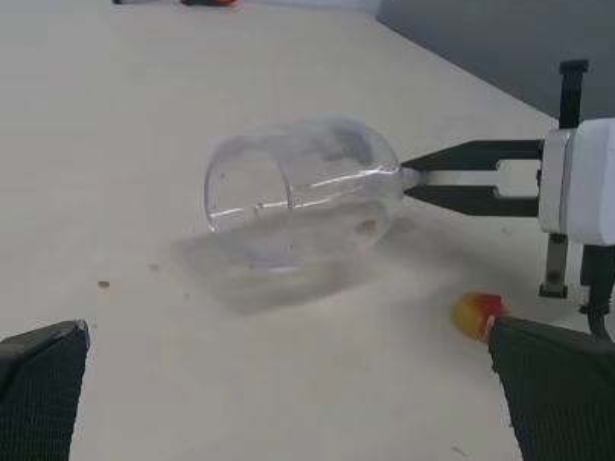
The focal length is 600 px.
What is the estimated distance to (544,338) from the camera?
89mm

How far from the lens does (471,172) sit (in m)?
0.37

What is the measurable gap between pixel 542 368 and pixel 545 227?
0.723ft

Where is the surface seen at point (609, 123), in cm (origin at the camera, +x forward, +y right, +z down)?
(26.4, 12.3, -4.3)

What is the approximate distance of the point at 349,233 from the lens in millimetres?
320

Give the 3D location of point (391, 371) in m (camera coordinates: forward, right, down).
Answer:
(0.299, 0.041, 0.070)

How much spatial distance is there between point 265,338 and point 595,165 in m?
0.16

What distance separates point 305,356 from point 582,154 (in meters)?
0.15

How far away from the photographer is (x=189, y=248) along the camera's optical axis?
33.1 cm

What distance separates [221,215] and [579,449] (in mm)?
247

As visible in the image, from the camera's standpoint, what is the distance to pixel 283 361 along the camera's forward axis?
0.28 meters

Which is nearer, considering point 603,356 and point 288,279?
point 603,356

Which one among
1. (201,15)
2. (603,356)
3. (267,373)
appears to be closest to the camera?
(603,356)

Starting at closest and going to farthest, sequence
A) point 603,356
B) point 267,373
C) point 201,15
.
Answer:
point 603,356 → point 267,373 → point 201,15

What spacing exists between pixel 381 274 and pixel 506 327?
0.27m

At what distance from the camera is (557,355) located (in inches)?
3.33

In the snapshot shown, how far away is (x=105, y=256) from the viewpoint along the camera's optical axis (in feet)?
0.99

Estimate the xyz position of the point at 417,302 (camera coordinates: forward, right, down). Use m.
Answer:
(0.356, 0.063, 0.042)

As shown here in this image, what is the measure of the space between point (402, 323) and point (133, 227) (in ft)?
0.52

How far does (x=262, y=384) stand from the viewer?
264 millimetres

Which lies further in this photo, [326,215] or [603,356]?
[326,215]

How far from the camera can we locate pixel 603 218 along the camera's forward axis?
0.27m

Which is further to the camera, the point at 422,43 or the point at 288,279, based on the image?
the point at 422,43
